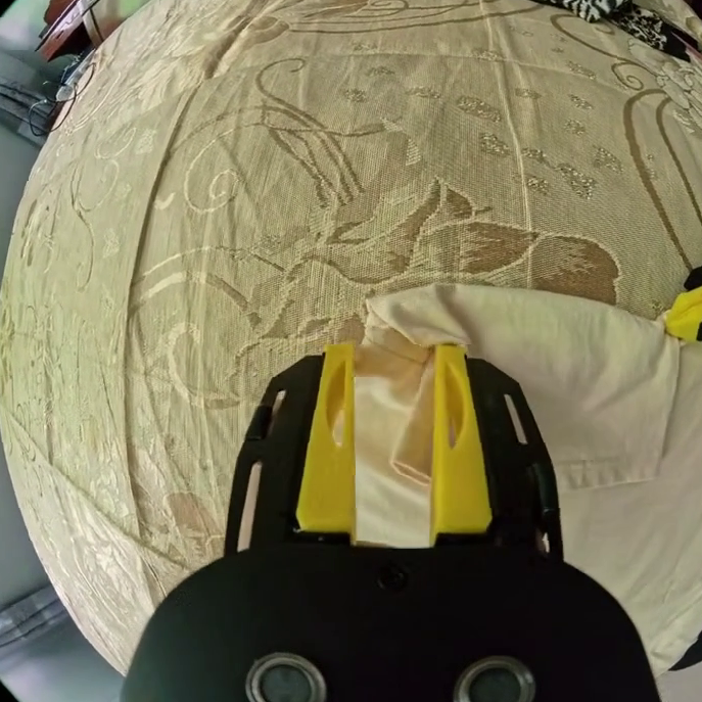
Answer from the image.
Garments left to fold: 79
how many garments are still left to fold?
There are 79 garments left to fold.
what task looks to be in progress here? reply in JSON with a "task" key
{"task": "handling or folding a piece of cloth on a bed-like surface"}
From where this photo was taken, how far away is point <154, 408>? Reply in plain English.
The depth is 468 mm.
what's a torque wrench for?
It tightens a bolt or nut to a specific torque.
At what distance from the camera does the spot at <603, 426> appear? Reply in plain English.
Approximately 288 mm.
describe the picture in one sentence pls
A gripper is at a pale piece of fabric lying on a patterned, fabric-covered surface, with part of another gripper visible at the right edge.
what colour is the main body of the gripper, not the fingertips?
Black
